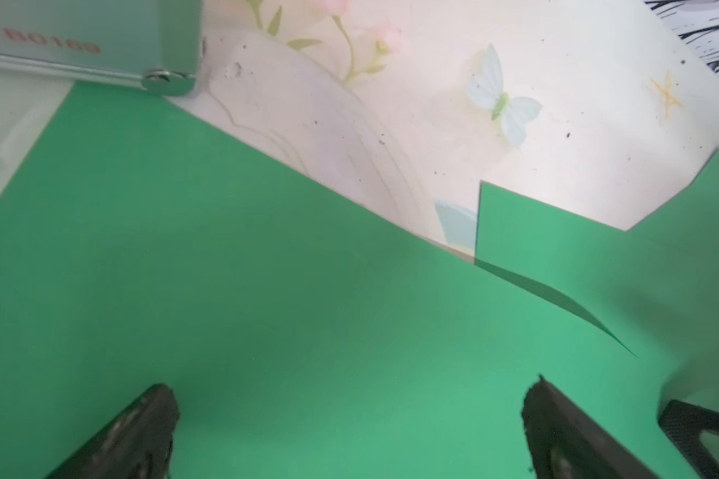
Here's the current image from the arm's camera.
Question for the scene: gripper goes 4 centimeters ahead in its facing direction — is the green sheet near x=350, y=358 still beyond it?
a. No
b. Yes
a
